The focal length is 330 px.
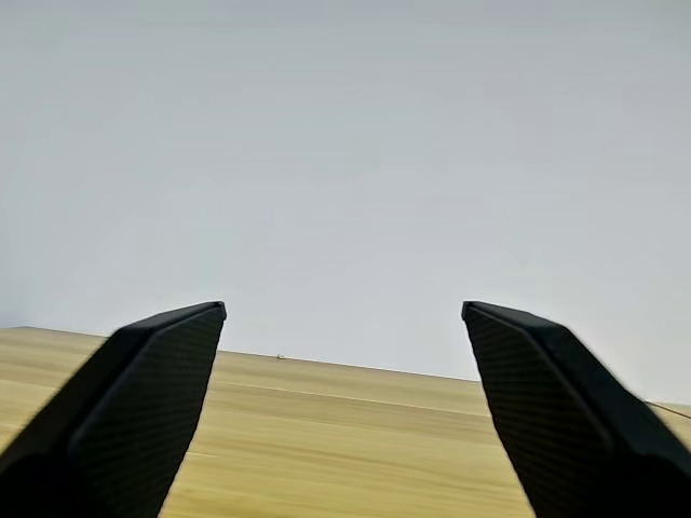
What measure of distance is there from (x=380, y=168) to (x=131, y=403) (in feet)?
2.241

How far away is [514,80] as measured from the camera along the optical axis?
0.647 metres

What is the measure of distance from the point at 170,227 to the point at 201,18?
452mm

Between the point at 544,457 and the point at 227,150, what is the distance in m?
0.782

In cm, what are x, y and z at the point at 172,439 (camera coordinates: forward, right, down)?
(7.5, -4.0, 3.6)

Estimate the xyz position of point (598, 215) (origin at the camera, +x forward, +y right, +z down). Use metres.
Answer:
(0.654, 0.505, -0.130)

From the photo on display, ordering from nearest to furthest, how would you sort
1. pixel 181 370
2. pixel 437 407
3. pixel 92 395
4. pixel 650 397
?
pixel 92 395 → pixel 181 370 → pixel 437 407 → pixel 650 397

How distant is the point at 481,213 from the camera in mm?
673

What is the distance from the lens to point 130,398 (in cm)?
6.0

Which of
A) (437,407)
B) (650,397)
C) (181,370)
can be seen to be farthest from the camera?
(650,397)

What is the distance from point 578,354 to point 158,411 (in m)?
0.085

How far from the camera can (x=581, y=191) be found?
2.147 ft

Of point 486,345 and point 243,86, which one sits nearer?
point 486,345

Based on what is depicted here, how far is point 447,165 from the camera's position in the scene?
671 millimetres

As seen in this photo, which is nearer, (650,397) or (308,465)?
(308,465)

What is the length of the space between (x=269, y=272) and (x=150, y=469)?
2.208 ft

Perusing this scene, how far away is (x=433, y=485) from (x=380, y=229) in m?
0.485

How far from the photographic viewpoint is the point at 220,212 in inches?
28.56

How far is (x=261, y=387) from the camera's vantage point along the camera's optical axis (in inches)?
21.21

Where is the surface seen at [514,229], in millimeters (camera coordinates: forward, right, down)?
(670, 345, -104)

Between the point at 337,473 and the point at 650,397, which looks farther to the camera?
the point at 650,397

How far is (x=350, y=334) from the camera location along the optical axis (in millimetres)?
715

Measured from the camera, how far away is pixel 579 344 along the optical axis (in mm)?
64
